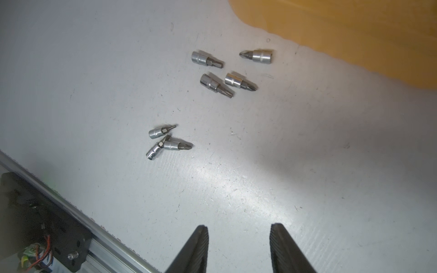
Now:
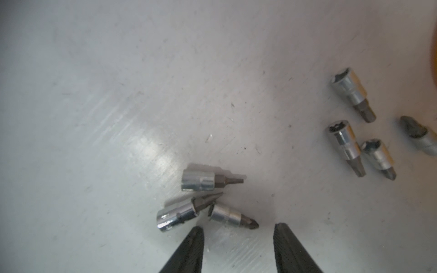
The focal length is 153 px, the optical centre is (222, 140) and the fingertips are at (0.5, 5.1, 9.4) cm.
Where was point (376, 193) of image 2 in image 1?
[254, 103]
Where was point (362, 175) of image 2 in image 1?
[233, 95]
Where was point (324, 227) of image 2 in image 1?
[232, 137]
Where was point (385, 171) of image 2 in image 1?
[241, 86]
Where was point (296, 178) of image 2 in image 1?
[201, 115]
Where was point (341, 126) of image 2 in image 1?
[202, 77]
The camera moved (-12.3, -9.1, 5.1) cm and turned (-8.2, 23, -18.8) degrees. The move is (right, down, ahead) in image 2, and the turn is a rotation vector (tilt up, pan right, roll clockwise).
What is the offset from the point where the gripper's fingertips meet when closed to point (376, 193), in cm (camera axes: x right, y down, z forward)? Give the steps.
Same point in image 1: (254, 103)
Lens distortion: small
Corrected for the turn = (254, 103) rotated by (8.2, -23, 18.8) degrees = (207, 83)
Disparity in x = 207 - 376 = -169 px
Pixels from centre = 207 - 222 = -15 px
Depth = (focal length × move right - pixels from centre × move ahead) / disparity = (153 × (-12.3) - (-15) × 5.1) / (-169) = (-1881.9 - (-76.5)) / (-169) = -1805.4 / (-169) = 10.7 cm
Right of the camera ≈ 10.7 cm
Down from the camera ≈ 3.5 cm
From the fingertips = (right, down, depth) - fingertips = (10.7, 3.5, 10.7) - (0.5, 5.1, 9.4) = (10.2, -1.6, 1.3) cm
Between the fingers? no
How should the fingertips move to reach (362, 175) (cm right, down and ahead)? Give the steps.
Same point in image 1: (233, 95)
Lens distortion: small
Corrected for the turn = (233, 95) rotated by (8.2, -23, 18.8) degrees = (189, 64)
Disparity in x = 189 - 362 = -173 px
Pixels from centre = 189 - 222 = -33 px
Depth = (focal length × move right - pixels from centre × move ahead) / disparity = (153 × (-12.3) - (-33) × 5.1) / (-173) = (-1881.9 - (-168.3)) / (-173) = -1713.6 / (-173) = 9.9 cm
Right of the camera ≈ 9.0 cm
Down from the camera ≈ 2.1 cm
From the fingertips = (right, down, depth) - fingertips = (9.0, 2.1, 9.9) - (0.5, 5.1, 9.4) = (8.5, -3.0, 0.5) cm
Between the fingers? no
